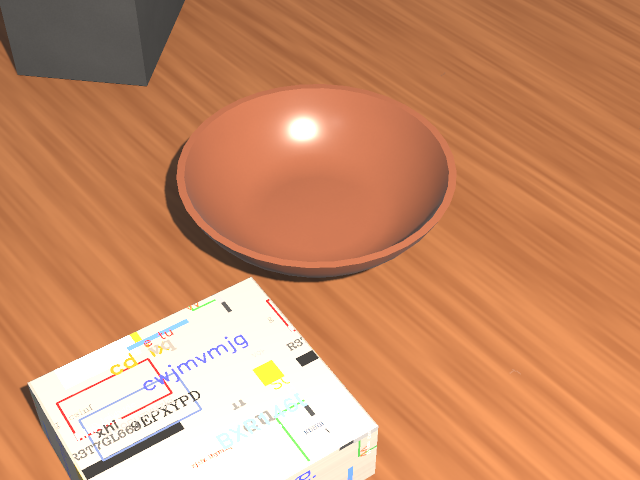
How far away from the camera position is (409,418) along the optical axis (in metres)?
0.348

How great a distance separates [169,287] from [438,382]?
0.110m

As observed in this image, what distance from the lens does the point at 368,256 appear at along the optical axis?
1.191 ft

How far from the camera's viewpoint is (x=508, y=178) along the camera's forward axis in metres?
0.437

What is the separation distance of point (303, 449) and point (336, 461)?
0.041 feet

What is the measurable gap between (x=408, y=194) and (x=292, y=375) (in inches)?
4.65

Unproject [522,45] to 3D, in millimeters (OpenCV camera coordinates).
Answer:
(102, -98, 509)

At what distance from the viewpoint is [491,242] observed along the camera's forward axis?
1.342 ft

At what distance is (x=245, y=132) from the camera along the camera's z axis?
0.430 m

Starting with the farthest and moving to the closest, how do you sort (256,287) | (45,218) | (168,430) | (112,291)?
1. (45,218)
2. (112,291)
3. (256,287)
4. (168,430)

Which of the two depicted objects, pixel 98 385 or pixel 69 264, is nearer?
pixel 98 385

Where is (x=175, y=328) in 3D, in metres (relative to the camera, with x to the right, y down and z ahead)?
(-0.049, 0.030, 0.339)

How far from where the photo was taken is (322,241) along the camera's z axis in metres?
0.404

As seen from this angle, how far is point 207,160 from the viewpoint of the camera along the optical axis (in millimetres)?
414

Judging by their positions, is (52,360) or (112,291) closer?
(52,360)

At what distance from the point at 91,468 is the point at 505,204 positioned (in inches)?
8.23

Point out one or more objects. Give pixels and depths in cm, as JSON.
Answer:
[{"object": "bowl", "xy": [316, 179], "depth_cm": 43.0}]

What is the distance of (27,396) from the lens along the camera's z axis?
355 millimetres
